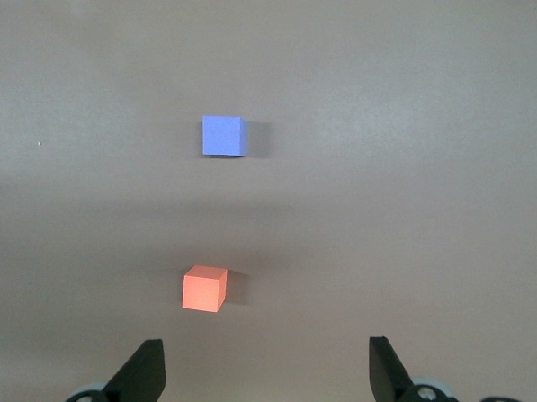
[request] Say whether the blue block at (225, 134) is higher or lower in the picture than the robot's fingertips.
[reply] higher
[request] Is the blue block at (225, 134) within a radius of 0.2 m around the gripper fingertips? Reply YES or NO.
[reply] NO
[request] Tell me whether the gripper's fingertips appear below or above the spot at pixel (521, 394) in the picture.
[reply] above
